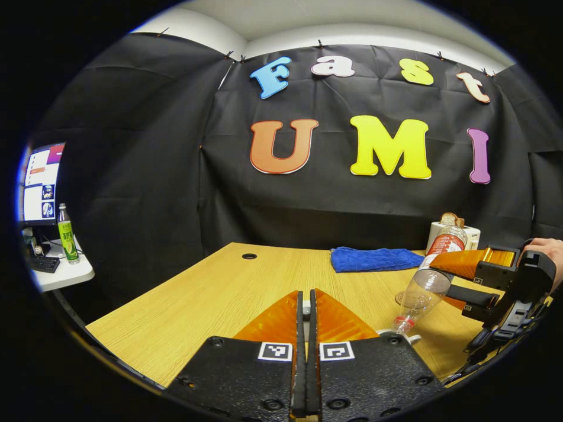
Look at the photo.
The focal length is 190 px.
### Compare the depth of the surface at (398, 119) and the wooden table seen at (215, 299). Which is farther?
the surface at (398, 119)

### What's the distance to the surface at (457, 133) from the camera position? A rough figure will do.
47cm

### How far is the surface at (174, 274) from me, looking through this camera? A rough figure will do.
65cm

### What is the depth separation between the surface at (377, 311) and the surface at (177, 277), the farther of the two? A rough figure will do.
10cm

### Distance of the blue cloth seen at (375, 258) from the lens? A rough figure will do.
53cm

### Tell me the distance between the camera and the surface at (279, 202). A rough figure will do.
72cm

